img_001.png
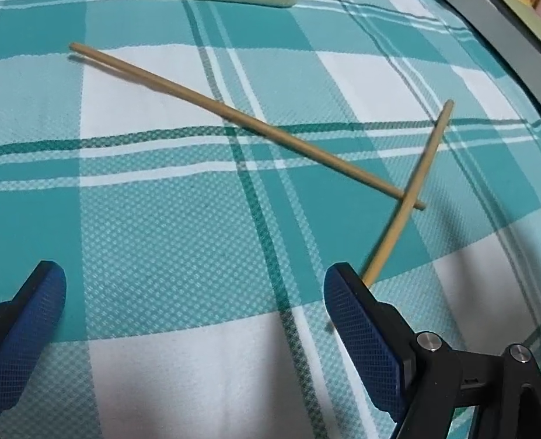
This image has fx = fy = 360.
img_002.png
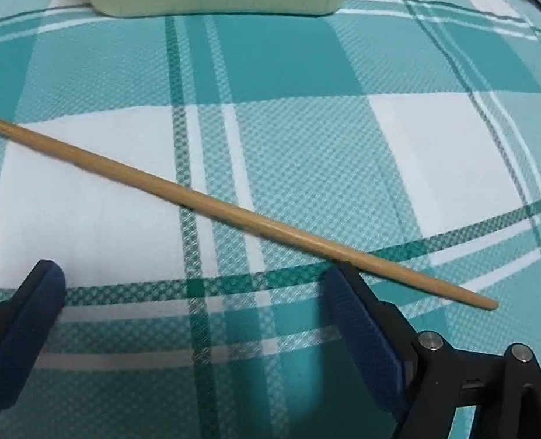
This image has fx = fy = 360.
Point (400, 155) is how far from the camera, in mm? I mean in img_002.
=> 154
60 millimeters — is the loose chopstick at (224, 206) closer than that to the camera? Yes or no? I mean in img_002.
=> no
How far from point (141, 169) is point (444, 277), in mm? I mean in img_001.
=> 170
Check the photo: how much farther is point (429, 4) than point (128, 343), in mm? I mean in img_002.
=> 122
